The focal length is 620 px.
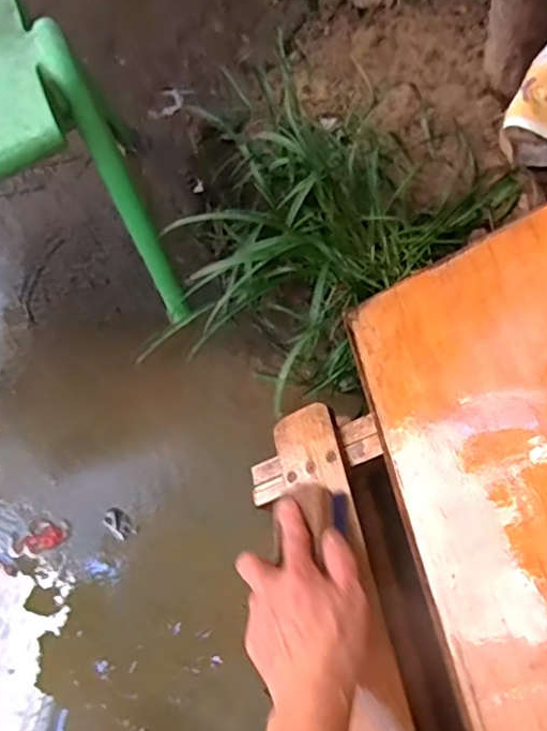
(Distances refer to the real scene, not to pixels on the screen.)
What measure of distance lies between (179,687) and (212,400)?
0.893 feet

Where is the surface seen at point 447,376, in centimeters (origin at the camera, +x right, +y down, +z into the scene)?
(14.0, 1.1, 48.4)

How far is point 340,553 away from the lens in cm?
43.7

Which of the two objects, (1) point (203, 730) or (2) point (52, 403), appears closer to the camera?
(1) point (203, 730)

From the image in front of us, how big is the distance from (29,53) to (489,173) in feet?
1.485

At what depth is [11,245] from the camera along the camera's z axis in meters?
0.785

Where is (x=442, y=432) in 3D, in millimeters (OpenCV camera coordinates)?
(133, 54, 469)

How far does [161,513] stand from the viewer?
59.5 cm

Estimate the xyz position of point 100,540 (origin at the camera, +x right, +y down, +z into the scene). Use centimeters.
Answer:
(-16.4, 17.0, 59.1)

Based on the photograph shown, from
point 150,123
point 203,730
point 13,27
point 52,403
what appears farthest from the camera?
point 150,123

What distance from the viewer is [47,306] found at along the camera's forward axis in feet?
2.416

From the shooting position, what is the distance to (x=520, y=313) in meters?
0.469

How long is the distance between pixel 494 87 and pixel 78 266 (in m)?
0.520

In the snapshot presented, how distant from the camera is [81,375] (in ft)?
2.239

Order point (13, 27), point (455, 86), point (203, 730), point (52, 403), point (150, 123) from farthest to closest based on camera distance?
point (150, 123), point (455, 86), point (52, 403), point (13, 27), point (203, 730)

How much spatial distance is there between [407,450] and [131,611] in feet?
0.962

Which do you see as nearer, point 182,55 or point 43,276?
point 43,276

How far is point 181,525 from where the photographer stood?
58.5cm

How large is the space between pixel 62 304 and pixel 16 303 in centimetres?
5.4

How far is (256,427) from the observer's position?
0.620m

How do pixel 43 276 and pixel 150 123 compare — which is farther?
pixel 150 123

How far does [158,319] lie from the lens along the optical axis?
707 millimetres

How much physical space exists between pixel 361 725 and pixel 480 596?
0.432 feet
